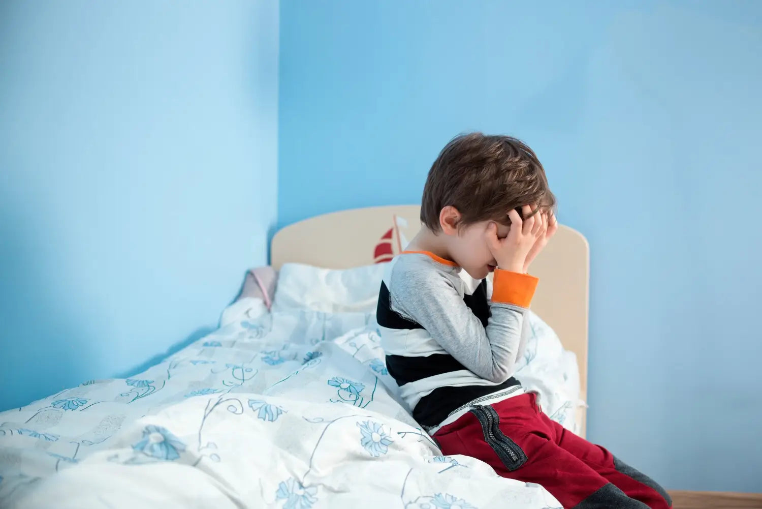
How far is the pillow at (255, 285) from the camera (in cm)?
189.5
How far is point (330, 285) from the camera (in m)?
1.850
